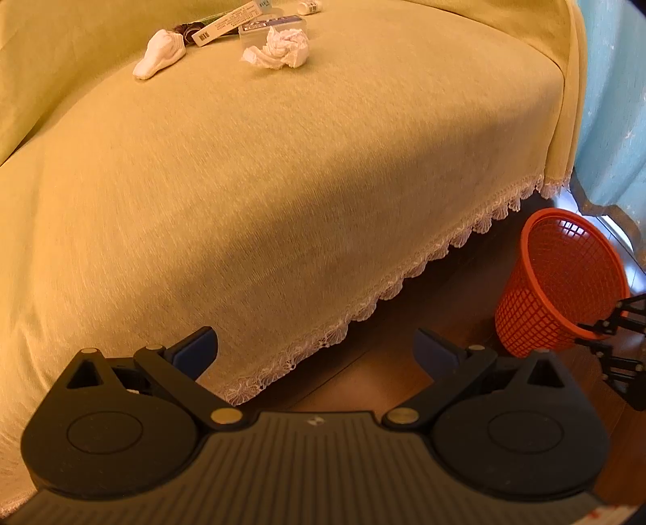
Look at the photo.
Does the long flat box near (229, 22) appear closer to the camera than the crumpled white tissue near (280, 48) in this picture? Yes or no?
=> No
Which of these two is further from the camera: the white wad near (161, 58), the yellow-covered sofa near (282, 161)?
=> The white wad
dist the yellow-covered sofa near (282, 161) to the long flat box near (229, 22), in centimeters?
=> Approx. 30.8 cm
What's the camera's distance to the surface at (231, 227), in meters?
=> Approx. 0.197 m
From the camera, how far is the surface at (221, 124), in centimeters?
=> Approx. 22.8 cm
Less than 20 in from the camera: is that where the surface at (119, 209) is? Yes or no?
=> Yes
